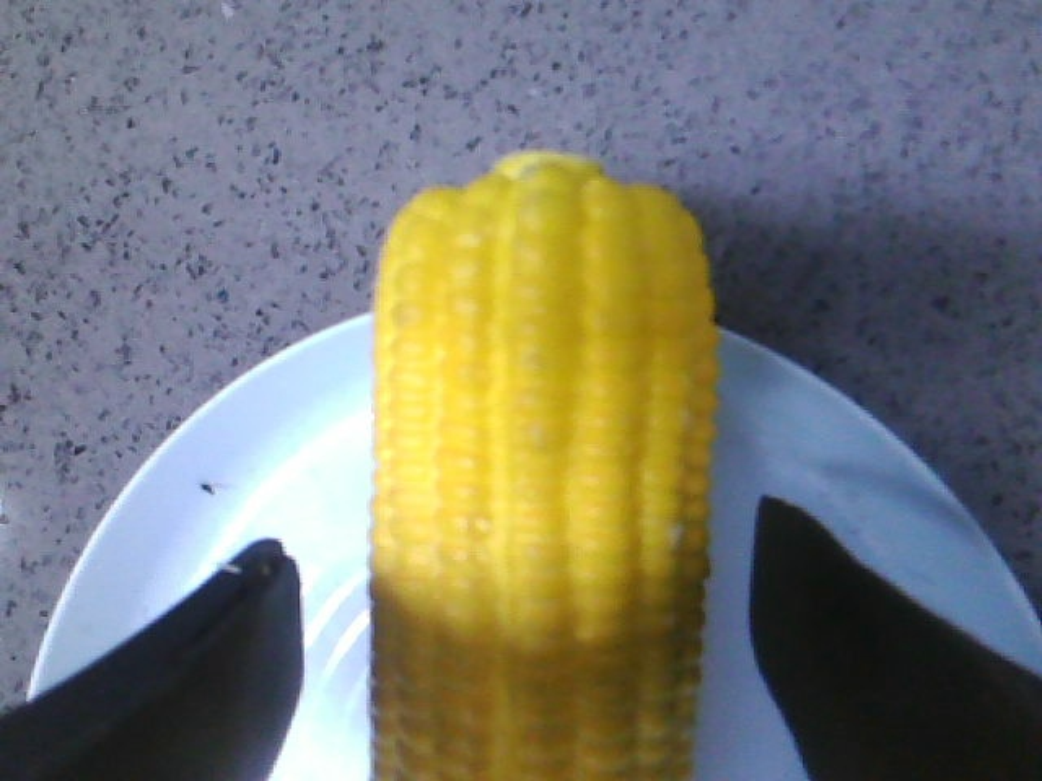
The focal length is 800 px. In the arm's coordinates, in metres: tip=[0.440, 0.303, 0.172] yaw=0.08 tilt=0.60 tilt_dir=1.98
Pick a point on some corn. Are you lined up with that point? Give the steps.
Corn: pixel (546, 472)
Spot straight below the gripper: (536, 591)
Error right in the picture ≈ 0.006 m
Error up in the picture ≈ 0.016 m
Picture right, in the arm's axes = (cos(yaw), sin(yaw)) = (cos(0.08), sin(0.08)) = (0.997, 0.080)
Picture up, in the arm's axes = (-sin(yaw), cos(yaw)) = (-0.080, 0.997)
Move = error right × picture right + error up × picture up = 0.006 × (0.997, 0.080) + 0.016 × (-0.080, 0.997) = (0.005, 0.016) m
Target = tip + move = (0.440, 0.303) + (0.005, 0.016) = (0.445, 0.319) m
Distance to move = √(0.005² + 0.016²) = 0.017 m
Lined up (within 0.02 m)? 0.017 < 0.02, so yes
